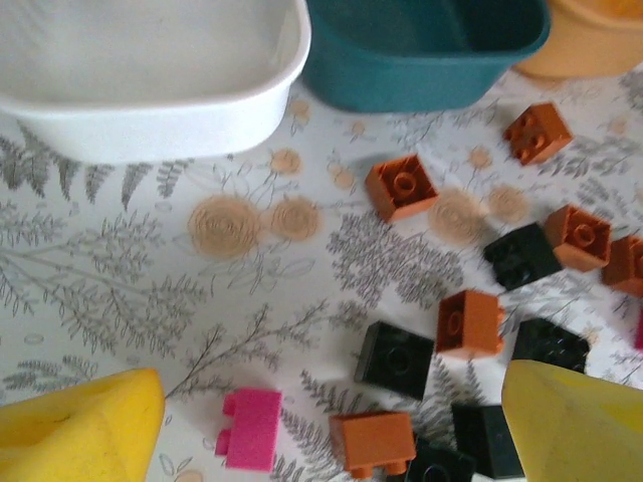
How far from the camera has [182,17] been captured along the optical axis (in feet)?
0.876

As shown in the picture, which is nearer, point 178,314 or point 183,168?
point 178,314

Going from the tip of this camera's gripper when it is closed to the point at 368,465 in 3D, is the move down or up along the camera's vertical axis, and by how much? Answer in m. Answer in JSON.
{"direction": "down", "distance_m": 0.062}

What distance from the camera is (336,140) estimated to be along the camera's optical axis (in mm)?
261

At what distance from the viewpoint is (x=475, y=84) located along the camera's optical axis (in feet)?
0.820

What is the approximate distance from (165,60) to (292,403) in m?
0.225

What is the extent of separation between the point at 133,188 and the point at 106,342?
0.284 ft

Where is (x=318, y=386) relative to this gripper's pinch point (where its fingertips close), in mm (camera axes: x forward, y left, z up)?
(110, 5, -41)

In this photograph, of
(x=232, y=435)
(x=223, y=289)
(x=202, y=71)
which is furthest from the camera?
(x=202, y=71)

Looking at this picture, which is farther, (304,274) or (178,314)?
(304,274)

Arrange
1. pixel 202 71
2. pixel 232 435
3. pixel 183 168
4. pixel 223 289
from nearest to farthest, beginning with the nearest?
pixel 232 435 → pixel 223 289 → pixel 183 168 → pixel 202 71

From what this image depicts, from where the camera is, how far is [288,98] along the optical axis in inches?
10.46

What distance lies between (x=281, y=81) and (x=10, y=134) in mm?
164

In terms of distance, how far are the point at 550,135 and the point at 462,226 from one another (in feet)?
0.275

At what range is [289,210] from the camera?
236mm

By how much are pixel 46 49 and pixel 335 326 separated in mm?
243

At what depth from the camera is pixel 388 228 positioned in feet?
0.802

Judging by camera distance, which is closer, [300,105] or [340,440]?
[340,440]

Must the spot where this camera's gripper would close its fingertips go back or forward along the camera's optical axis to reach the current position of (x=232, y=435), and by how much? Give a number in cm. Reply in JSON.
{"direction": "forward", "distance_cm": 6.8}

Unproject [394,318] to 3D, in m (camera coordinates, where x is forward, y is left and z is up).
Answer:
(0.224, -0.040, -0.044)

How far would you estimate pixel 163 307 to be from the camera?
0.203m

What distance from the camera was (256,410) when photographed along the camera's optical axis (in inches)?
6.54

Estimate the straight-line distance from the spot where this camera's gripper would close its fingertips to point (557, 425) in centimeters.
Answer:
4.7

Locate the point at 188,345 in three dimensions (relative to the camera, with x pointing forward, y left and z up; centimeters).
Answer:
(19.9, 7.0, -5.3)

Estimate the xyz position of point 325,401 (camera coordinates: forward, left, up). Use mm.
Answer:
(202, 0, -82)

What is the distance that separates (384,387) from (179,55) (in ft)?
0.783

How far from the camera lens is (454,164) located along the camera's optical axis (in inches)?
10.71
